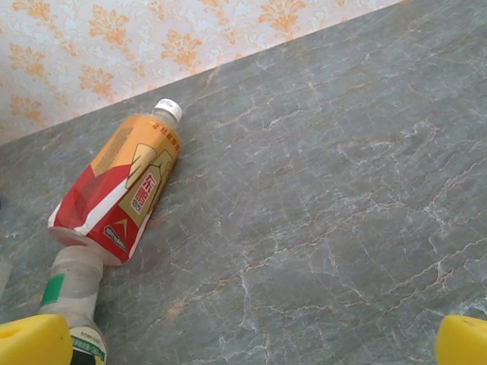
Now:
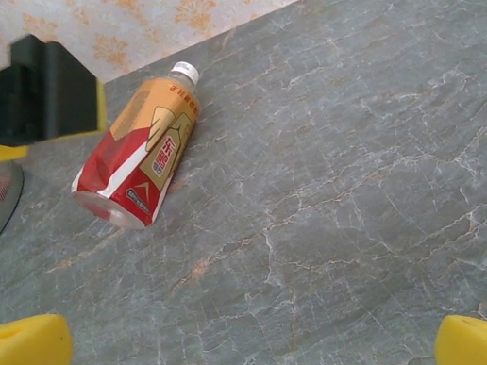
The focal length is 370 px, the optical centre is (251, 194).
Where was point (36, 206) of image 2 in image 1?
[10, 235]
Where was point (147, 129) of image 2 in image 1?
[128, 166]
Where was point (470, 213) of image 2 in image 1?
[438, 263]
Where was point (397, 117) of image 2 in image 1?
[372, 164]
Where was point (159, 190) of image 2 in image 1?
[138, 226]
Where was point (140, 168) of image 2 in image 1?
[119, 205]
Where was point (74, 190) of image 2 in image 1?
[50, 225]
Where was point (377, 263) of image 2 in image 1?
[349, 310]
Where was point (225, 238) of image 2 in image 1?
[201, 278]
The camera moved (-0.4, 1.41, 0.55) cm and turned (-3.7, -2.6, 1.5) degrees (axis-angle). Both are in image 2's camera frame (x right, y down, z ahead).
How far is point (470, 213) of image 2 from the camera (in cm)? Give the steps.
Match in image 1: (438, 263)
Lens distortion: small
Corrected for the turn = (438, 263) rotated by (3.7, 2.6, -1.5) degrees = (459, 235)
Shift in y = 235 - 213 = 22 px
Pixels from centre = 235 - 194 = 41 px
Depth = (focal length * move down - pixels from centre * move ahead) / shift = (370 * 1.41 - 41 * 0.55) / 22 = (521.7 - 22.55) / 22 = 499.15 / 22 = 22.7 cm
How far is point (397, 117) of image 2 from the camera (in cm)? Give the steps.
Match in image 1: (372, 164)
Lens distortion: small
Corrected for the turn = (372, 164) rotated by (3.7, 2.6, -1.5) degrees = (391, 136)
Shift in y = 136 - 117 = 19 px
Pixels from centre = 136 - 194 = -58 px
Depth = (focal length * move down - pixels from centre * move ahead) / shift = (370 * 1.41 - (-58) * 0.55) / 19 = (521.7 - (-31.9)) / 19 = 553.6 / 19 = 29.1 cm
